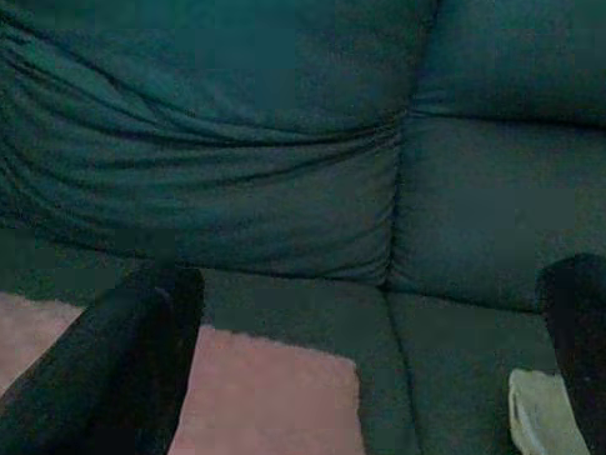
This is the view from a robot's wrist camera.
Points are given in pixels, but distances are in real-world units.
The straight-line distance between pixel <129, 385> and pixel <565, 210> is 23.9 inches.
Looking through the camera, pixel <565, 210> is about 22.6 inches away.
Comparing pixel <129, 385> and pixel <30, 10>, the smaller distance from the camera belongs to pixel <129, 385>.
